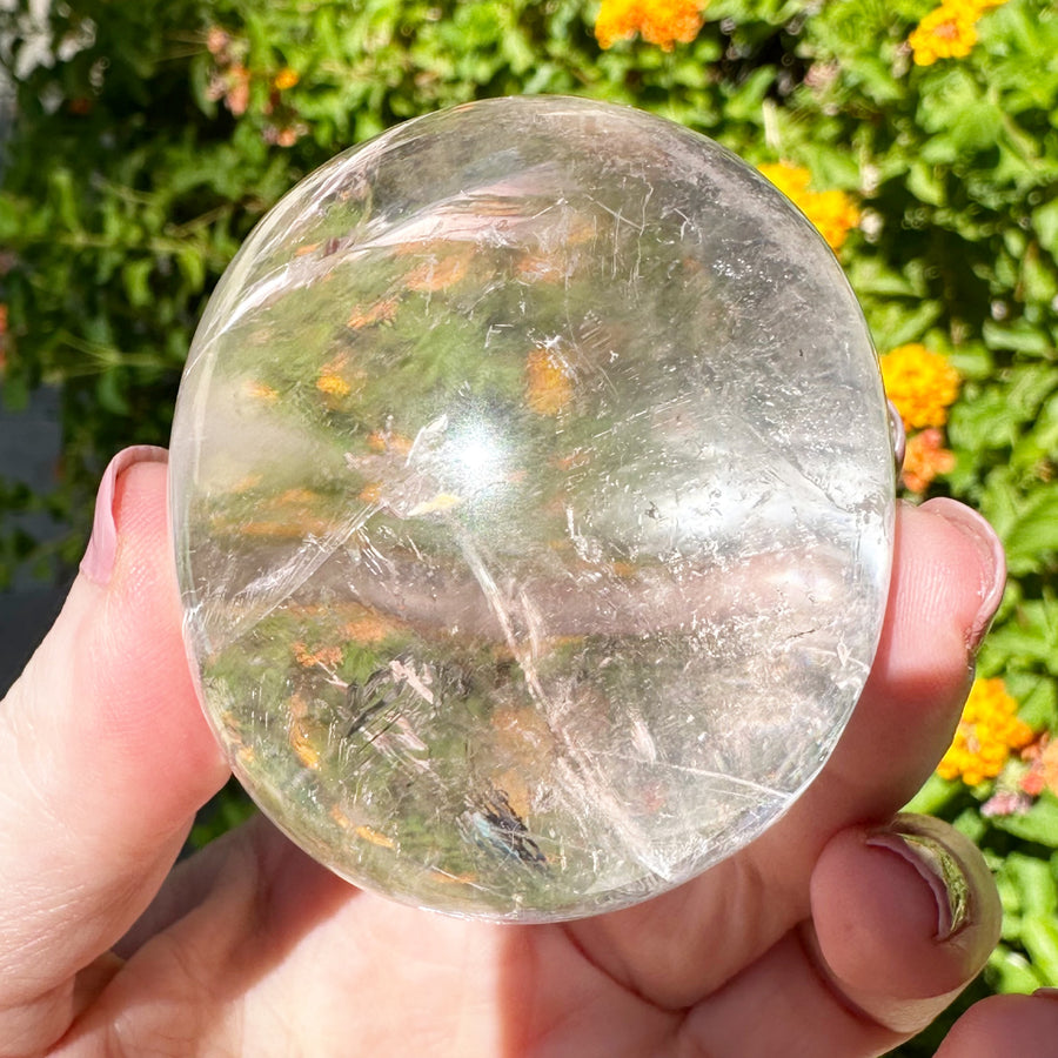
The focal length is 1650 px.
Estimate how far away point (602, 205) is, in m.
0.128
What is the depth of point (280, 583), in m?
0.124
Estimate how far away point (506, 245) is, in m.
0.126
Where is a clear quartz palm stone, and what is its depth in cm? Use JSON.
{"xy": [529, 509], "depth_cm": 12.1}
